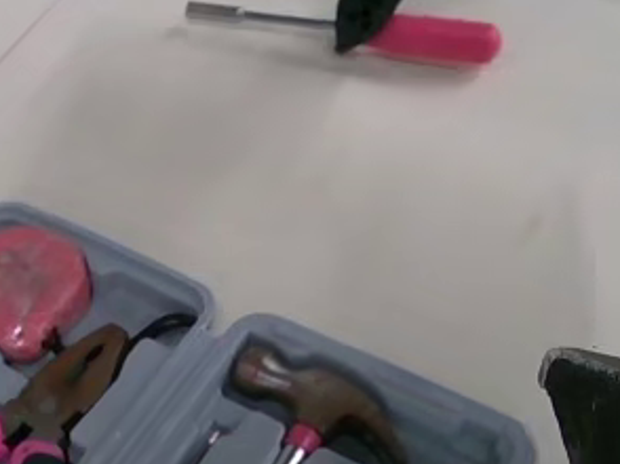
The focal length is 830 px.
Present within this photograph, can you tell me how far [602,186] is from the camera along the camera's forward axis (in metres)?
0.42

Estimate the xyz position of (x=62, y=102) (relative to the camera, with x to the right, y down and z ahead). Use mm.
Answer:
(-135, -71, 447)

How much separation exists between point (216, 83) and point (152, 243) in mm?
124

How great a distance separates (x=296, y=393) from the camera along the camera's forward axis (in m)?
0.30

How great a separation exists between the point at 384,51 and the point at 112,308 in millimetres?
229

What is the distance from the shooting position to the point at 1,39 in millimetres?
488

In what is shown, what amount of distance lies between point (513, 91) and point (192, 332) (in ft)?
0.80

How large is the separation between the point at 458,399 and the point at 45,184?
0.727 feet

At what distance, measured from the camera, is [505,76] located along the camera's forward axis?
1.572ft

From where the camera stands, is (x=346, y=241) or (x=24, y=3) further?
(x=24, y=3)

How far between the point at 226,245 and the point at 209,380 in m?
0.09

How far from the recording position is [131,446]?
280 mm

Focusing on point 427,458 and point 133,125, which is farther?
point 133,125

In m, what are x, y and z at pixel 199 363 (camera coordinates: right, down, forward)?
(-0.041, 0.049, 0.307)

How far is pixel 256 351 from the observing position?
0.32 m

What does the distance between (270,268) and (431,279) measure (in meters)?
0.07

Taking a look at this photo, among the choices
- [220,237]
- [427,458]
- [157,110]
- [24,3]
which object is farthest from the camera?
[24,3]

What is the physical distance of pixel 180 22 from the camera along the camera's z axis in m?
0.50

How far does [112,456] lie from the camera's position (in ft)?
0.91

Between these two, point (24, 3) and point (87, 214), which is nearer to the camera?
point (87, 214)

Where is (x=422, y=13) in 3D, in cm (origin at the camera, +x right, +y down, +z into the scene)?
(6.4, -12.7, 51.6)

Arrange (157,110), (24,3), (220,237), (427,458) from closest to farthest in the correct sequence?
(427,458) < (220,237) < (157,110) < (24,3)

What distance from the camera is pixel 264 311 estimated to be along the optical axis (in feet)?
1.15
